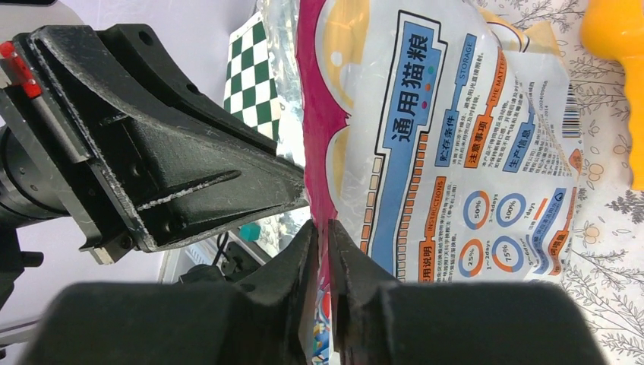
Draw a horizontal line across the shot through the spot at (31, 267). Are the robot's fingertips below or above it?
Above
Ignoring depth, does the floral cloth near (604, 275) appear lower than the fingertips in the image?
Yes
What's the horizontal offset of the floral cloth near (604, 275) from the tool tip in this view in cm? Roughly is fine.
Right by 26cm
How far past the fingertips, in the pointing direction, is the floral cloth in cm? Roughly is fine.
5cm
